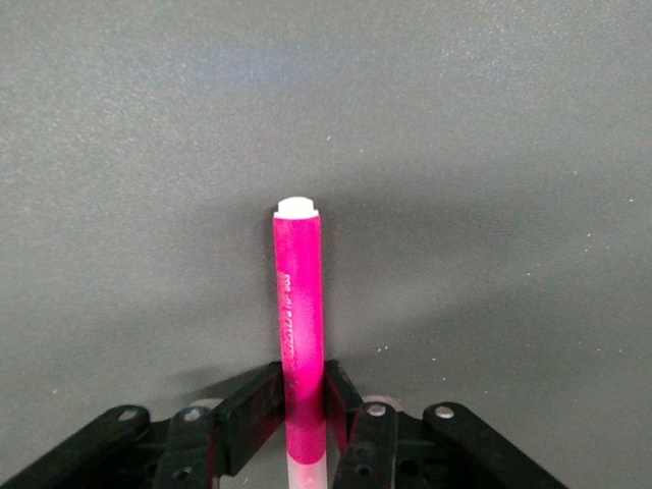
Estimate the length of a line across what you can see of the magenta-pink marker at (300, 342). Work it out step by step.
Physical size ~ 1.5 cm
Edges: (280, 343), (323, 342)
Size in pixels = sqrt((323 - 280)**2 + (343 - 342)**2) = 43 px
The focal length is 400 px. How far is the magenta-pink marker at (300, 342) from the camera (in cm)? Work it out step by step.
Distance from the camera = focal length * physical size / size in pixels = 400 * 1.5 / 43 = 14.0 cm
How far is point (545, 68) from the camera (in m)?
0.14
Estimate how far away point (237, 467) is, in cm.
8.7
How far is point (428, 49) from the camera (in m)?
0.14
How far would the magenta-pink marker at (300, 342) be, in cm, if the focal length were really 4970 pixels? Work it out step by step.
Distance from the camera = focal length * physical size / size in pixels = 4970 * 1.5 / 43 = 173.4 cm
